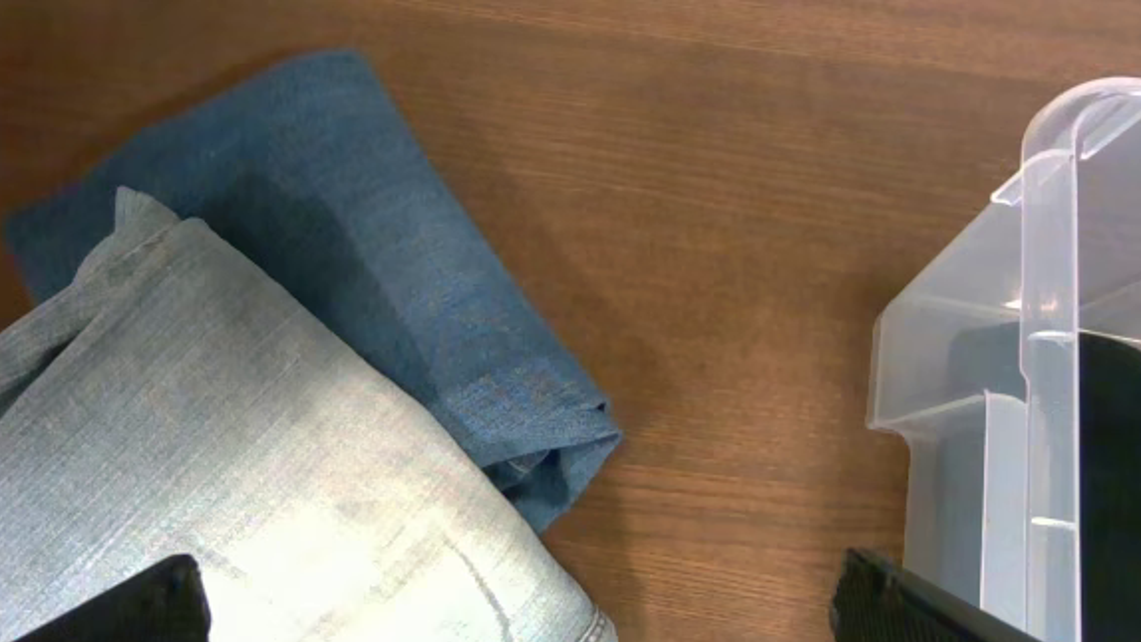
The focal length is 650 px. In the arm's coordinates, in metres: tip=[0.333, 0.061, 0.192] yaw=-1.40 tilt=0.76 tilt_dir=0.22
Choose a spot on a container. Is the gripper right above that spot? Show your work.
Container: pixel (1042, 277)
Going straight down, the gripper lands at: (540, 573)
Error right in the picture ≈ 0.144 m
Error up in the picture ≈ 0.082 m
Picture right, in the arm's axes = (cos(yaw), sin(yaw)) = (cos(-1.40), sin(-1.40)) = (0.170, -0.985)
Picture up, in the arm's axes = (-sin(yaw), cos(yaw)) = (0.985, 0.170)
Move = error right × picture right + error up × picture up = 0.144 × (0.170, -0.985) + 0.082 × (0.985, 0.170) = (0.105, -0.128) m
New position = tip + move = (0.333, 0.061) + (0.105, -0.128) = (0.438, -0.067) m
Distance to move = √(0.105² + (-0.128)²) = 0.166 m
Lined up (within 0.02 m)? 0.166 ≥ 0.02, so no
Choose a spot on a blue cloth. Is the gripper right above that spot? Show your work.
Blue cloth: pixel (291, 161)
Going straight down, the gripper lands at: (540, 573)
Error right in the picture ≈ -0.113 m
Error up in the picture ≈ 0.175 m
Picture right, in the arm's axes = (cos(yaw), sin(yaw)) = (cos(-1.40), sin(-1.40)) = (0.170, -0.985)
Picture up, in the arm's axes = (-sin(yaw), cos(yaw)) = (0.985, 0.170)
Move = error right × picture right + error up × picture up = -0.113 × (0.170, -0.985) + 0.175 × (0.985, 0.170) = (0.153, 0.141) m
New position = tip + move = (0.333, 0.061) + (0.153, 0.141) = (0.486, 0.202) m
Distance to move = √(0.153² + 0.141²) = 0.208 m
Lined up (within 0.02 m)? 0.208 ≥ 0.02, so no
